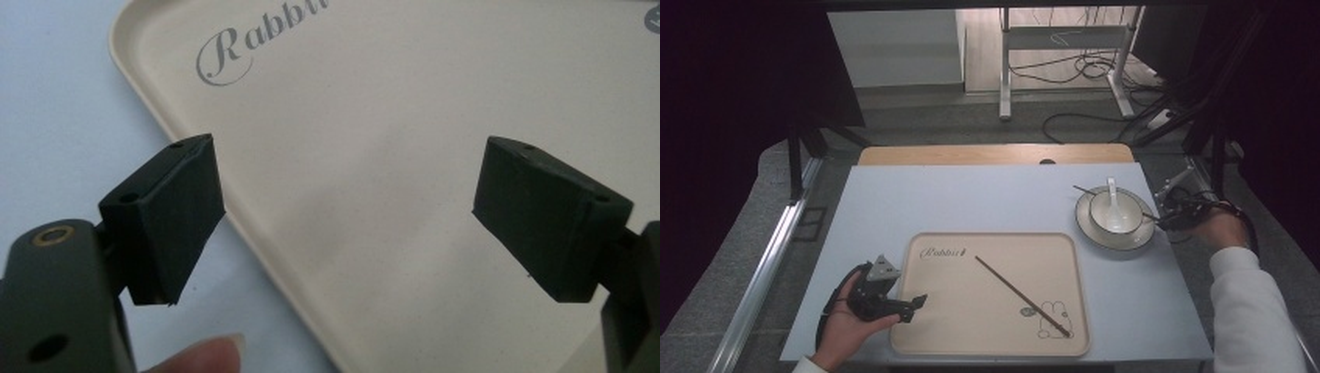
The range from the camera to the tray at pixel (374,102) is 16.9 cm.
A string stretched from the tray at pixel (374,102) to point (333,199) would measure 5.6 cm.
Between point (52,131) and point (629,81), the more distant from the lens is point (629,81).
